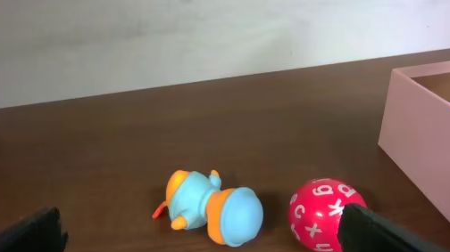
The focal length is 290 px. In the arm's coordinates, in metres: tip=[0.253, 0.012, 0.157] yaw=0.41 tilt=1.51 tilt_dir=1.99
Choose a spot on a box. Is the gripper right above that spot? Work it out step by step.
Box: pixel (434, 138)
Spot straight below the gripper: below the image
Error right in the image ~ 0.196 m
Error up in the image ~ 0.152 m
Image right, in the arm's axes = (cos(yaw), sin(yaw)) = (cos(0.41), sin(0.41)) = (0.917, 0.399)
Image up, in the arm's axes = (-sin(yaw), cos(yaw)) = (-0.399, 0.917)
Move = error right * image right + error up * image up = 0.196 * (0.917, 0.399) + 0.152 * (-0.399, 0.917) = (0.119, 0.218) m
New position = tip + move = (0.253, 0.012) + (0.119, 0.218) = (0.372, 0.230) m
Length of the move = sqrt(0.119**2 + 0.218**2) = 0.248 m
Lined up (within 0.02 m)? 0.248 >= 0.02, so no
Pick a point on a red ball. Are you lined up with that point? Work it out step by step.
Red ball: pixel (320, 200)
Spot straight below the gripper: below the image
Error right in the image ~ 0.078 m
Error up in the image ~ 0.104 m
Image right, in the arm's axes = (cos(yaw), sin(yaw)) = (cos(0.41), sin(0.41)) = (0.917, 0.399)
Image up, in the arm's axes = (-sin(yaw), cos(yaw)) = (-0.399, 0.917)
Move = error right * image right + error up * image up = 0.078 * (0.917, 0.399) + 0.104 * (-0.399, 0.917) = (0.030, 0.126) m
New position = tip + move = (0.253, 0.012) + (0.030, 0.126) = (0.283, 0.138) m
Length of the move = sqrt(0.030**2 + 0.126**2) = 0.130 m
Lined up (within 0.02 m)? 0.130 >= 0.02, so no
